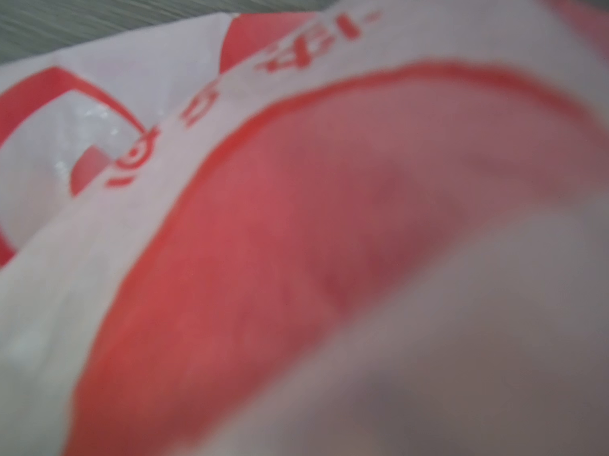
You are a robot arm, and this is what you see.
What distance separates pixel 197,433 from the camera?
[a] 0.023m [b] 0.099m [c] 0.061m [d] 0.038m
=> [c] 0.061m
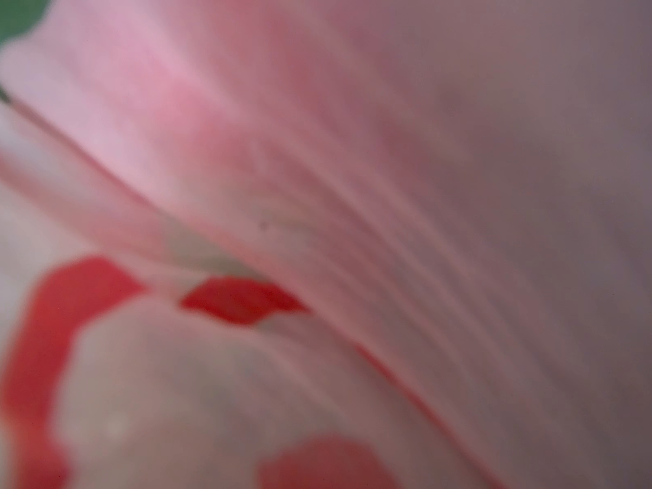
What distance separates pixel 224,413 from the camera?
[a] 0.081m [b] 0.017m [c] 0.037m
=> [a] 0.081m
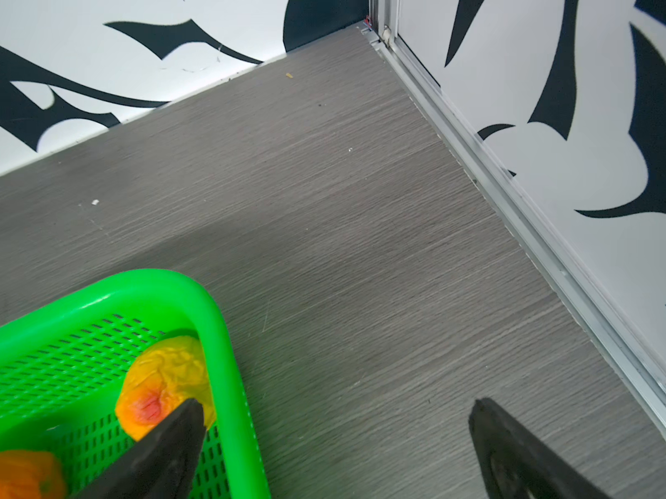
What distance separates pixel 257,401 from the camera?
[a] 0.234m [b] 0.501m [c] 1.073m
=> [a] 0.234m
